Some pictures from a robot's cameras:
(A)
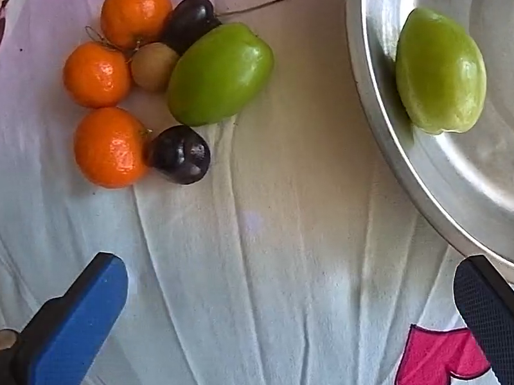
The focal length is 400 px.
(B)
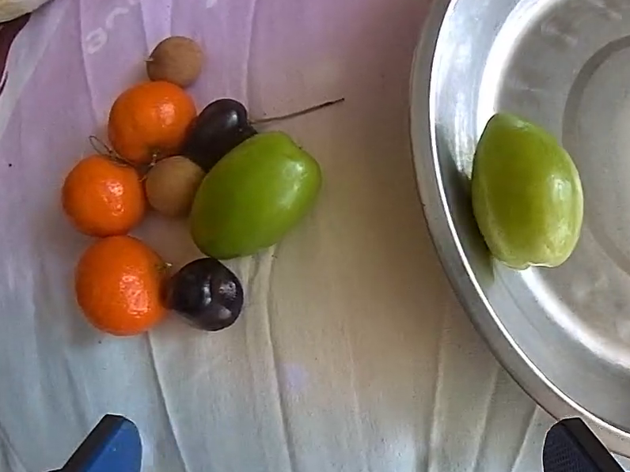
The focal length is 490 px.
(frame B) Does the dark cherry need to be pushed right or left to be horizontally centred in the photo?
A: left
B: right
B: right
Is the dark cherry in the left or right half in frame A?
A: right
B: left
B: left
